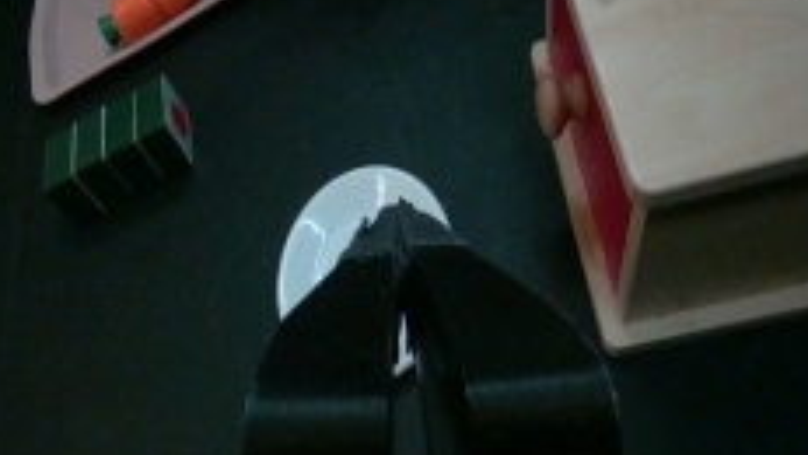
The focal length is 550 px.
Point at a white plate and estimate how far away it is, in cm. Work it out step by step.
Pixel: (323, 232)
Endpoints: (280, 264), (420, 185)
Apparent span = sqrt((420 - 280)**2 + (264 - 185)**2) = 161 px
Actual span ~ 8.7 cm
Depth = focal length * actual span / apparent span = 550 * 8.7 / 161 = 29.7 cm
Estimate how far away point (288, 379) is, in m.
0.077
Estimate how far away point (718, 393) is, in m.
0.236
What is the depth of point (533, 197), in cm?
29.7
